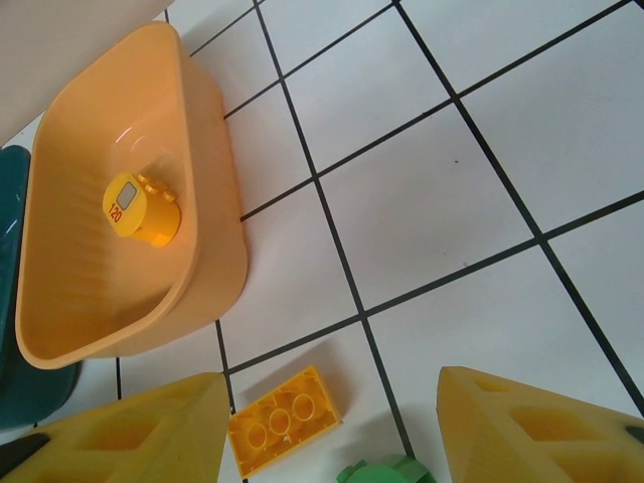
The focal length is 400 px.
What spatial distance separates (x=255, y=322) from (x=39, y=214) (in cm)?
19.7

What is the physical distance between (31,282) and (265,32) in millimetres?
269

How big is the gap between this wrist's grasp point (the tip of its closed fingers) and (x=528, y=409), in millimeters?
42

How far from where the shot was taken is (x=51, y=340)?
0.27 metres

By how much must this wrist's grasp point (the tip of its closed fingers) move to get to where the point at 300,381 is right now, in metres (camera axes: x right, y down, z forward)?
(-0.013, 0.037, 0.116)

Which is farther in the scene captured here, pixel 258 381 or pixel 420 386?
pixel 258 381

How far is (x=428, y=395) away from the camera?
19.7 cm

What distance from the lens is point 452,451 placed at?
0.282ft

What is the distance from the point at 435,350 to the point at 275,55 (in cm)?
26.1

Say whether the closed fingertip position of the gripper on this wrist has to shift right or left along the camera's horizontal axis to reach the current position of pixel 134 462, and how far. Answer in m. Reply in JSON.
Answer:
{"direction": "left", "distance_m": 0.029}

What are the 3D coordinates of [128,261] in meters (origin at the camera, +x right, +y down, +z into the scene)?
(-0.161, 0.013, 0.329)

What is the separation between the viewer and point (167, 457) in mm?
61

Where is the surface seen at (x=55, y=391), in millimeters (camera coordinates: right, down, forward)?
(-202, 111, 299)

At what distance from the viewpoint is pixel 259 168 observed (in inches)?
11.62

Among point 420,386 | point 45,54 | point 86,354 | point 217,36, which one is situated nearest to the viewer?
point 420,386

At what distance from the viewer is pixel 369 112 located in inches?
10.41

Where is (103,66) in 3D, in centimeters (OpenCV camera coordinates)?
(-18.1, -14.8, 32.6)

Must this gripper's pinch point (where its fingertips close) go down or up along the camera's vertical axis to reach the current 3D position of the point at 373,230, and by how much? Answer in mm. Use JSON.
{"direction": "up", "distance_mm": 43}

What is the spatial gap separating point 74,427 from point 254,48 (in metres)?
0.34

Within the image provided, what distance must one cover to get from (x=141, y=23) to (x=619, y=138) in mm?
474

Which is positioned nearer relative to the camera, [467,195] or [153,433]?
[153,433]

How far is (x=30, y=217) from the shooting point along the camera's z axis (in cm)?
29.9

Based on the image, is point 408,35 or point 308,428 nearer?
point 308,428

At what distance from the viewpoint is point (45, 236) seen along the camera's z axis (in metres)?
0.30

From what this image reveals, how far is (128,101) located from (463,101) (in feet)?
0.94

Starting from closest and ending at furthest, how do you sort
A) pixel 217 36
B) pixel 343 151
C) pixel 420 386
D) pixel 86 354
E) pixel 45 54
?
1. pixel 420 386
2. pixel 86 354
3. pixel 343 151
4. pixel 217 36
5. pixel 45 54

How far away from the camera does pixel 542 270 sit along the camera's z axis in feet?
0.62
